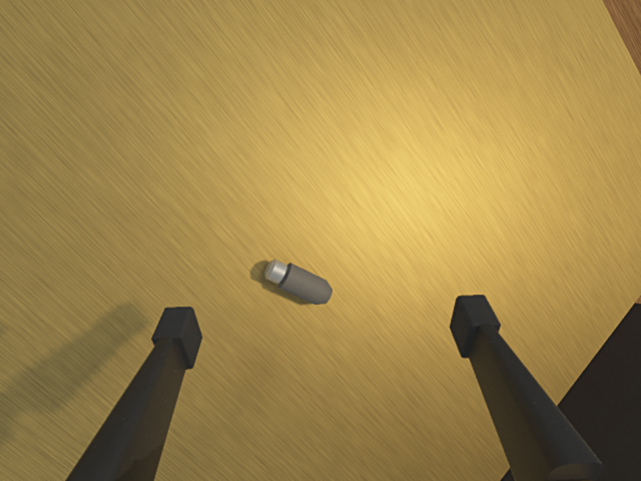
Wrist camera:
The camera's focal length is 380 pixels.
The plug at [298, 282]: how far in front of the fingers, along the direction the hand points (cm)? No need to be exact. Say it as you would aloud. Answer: Eleven centimetres
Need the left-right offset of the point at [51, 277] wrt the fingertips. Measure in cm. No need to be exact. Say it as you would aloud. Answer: Left by eighteen centimetres
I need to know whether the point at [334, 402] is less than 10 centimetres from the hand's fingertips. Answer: No
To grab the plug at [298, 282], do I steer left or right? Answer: Left
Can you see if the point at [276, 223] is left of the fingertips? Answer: Yes
